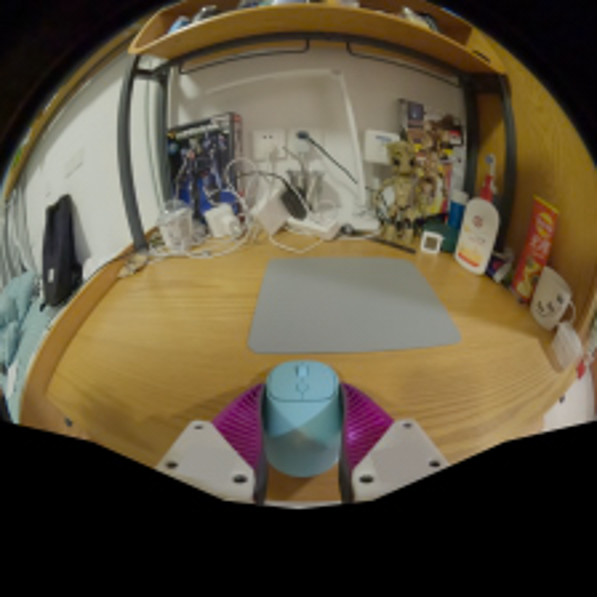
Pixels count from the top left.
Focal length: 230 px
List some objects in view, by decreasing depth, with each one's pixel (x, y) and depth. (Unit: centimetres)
white power adapter: [219, 219], 49.4 cm
gold robot figurine: [398, 222], 47.1 cm
white power adapter: [270, 211], 46.9 cm
blue model kit box: [201, 153], 45.0 cm
clear plastic cup: [174, 225], 43.4 cm
small white square clock: [430, 243], 42.8 cm
white lotion bottle: [481, 219], 31.2 cm
gray mouse pad: [305, 305], 30.4 cm

